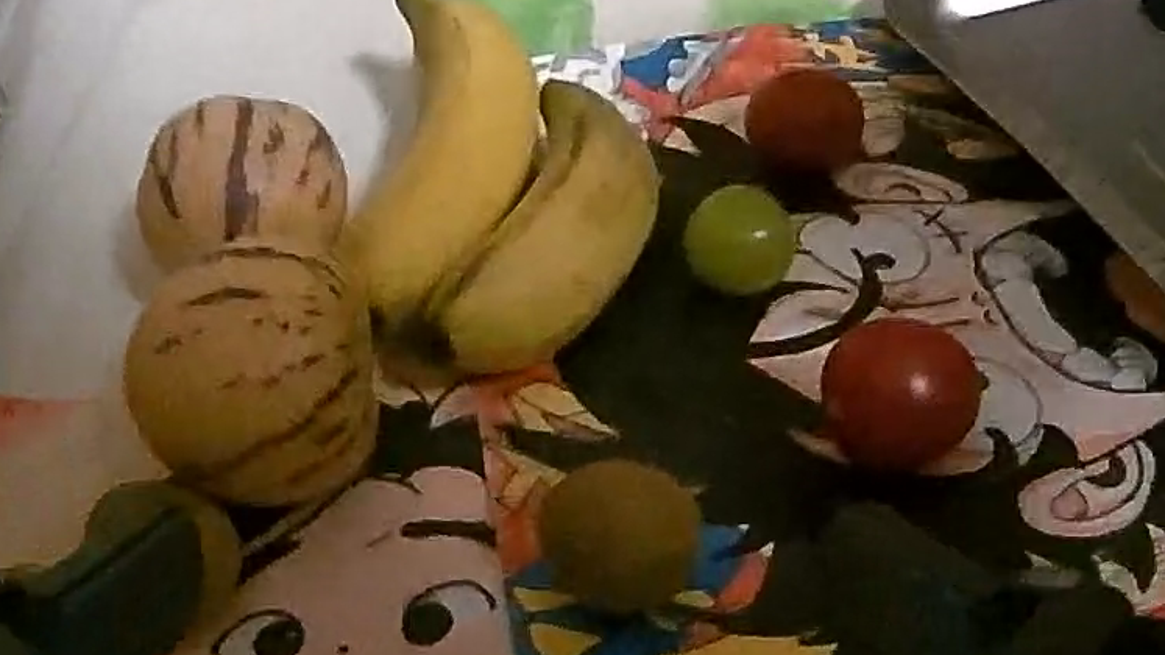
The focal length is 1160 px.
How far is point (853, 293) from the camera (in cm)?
26.5
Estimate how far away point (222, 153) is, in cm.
25.9
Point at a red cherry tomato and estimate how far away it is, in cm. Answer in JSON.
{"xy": [802, 120], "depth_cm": 29.8}
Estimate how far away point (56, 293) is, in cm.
28.9
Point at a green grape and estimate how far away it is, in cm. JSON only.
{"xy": [740, 237], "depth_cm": 26.2}
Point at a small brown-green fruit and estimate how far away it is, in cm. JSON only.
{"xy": [619, 534], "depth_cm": 19.0}
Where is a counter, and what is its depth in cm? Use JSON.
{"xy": [253, 0], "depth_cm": 43.7}
